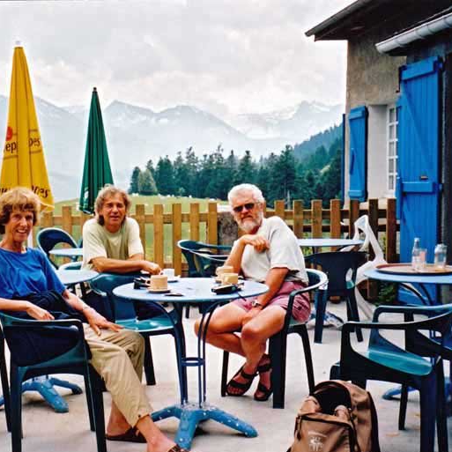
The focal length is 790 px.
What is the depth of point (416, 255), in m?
4.863
